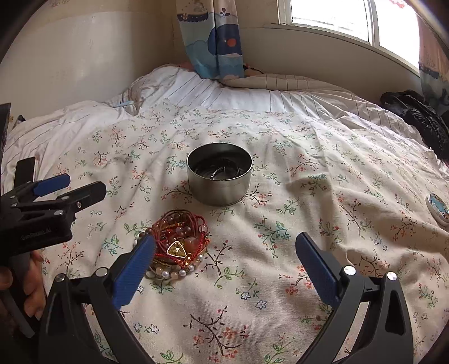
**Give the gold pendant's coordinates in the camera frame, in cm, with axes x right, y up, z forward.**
(-5.6, -7.0, 17.7)

